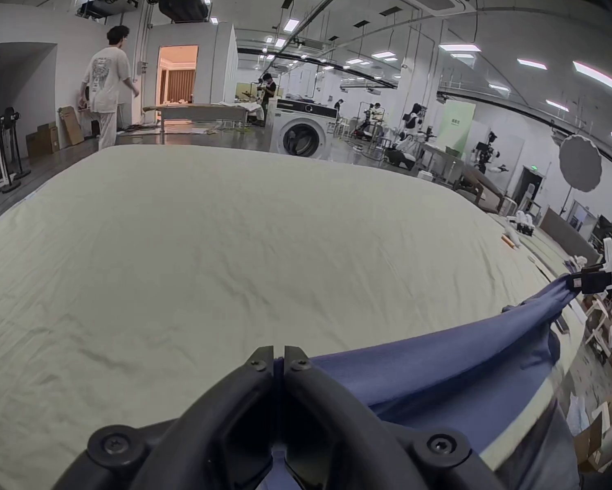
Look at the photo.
For this image, determine the depth of pixel (250, 93).
6079 mm
How do pixel (200, 210) and pixel (415, 171) compare, which is closer to the camera?
pixel (200, 210)
I'd like the distance from the camera to pixel (327, 189).
701 mm
Work out which of pixel (357, 154) and pixel (104, 295) is closer to the camera.
pixel (104, 295)
Pixel (200, 210) is how far from pixel (327, 189)?
397 mm
Camera distance of pixel (140, 339)?
195 mm
Give me the direct distance from pixel (357, 154) to pixel (104, 295).
5620 mm
Judging from the image, how far is pixel (250, 93) from pixel (415, 171)?
5286 mm
